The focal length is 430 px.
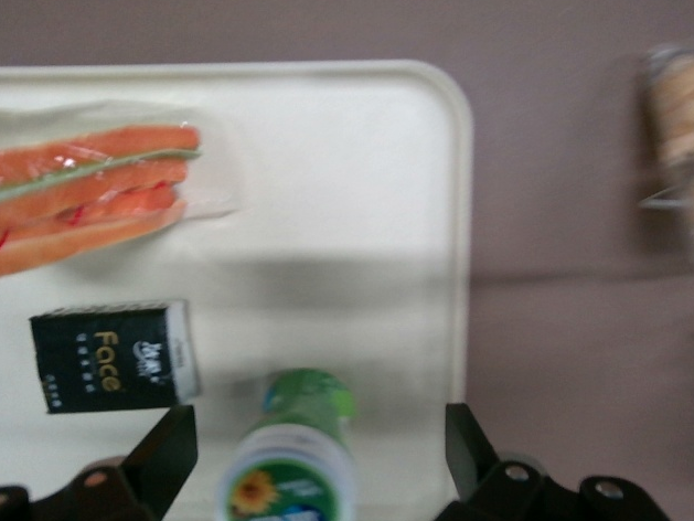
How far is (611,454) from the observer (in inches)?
9.60

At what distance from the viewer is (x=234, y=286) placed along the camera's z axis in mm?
236

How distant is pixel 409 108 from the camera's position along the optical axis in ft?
0.72

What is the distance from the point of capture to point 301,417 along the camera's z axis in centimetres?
18.4

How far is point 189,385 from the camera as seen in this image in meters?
0.23

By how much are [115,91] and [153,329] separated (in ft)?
0.41

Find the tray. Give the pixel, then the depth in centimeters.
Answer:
(326, 162), 22.5 centimeters

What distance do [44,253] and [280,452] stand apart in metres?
0.12

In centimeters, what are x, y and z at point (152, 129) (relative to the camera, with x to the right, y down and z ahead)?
(-8.8, -6.0, 19.3)

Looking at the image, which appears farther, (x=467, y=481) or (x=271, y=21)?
(x=271, y=21)

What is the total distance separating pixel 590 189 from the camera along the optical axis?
0.725ft

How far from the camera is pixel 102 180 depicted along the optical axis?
6.89 inches

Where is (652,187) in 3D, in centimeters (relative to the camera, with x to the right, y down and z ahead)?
(16.0, -3.8, 21.9)

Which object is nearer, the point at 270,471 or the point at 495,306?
the point at 270,471

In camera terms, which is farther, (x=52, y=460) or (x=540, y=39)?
(x=52, y=460)

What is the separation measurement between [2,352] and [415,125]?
0.27 metres

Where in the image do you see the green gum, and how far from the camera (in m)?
(292, 466), 0.160 m

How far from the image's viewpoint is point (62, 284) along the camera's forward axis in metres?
0.24

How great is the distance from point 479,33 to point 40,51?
0.749ft
